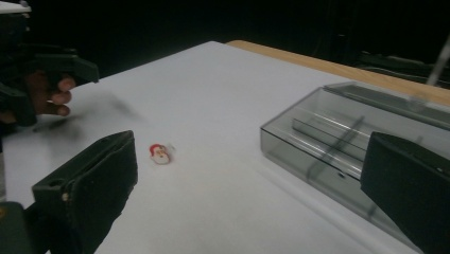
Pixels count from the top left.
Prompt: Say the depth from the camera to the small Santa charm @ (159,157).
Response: 0.274 m

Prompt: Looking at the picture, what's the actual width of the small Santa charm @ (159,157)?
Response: 0.020 m

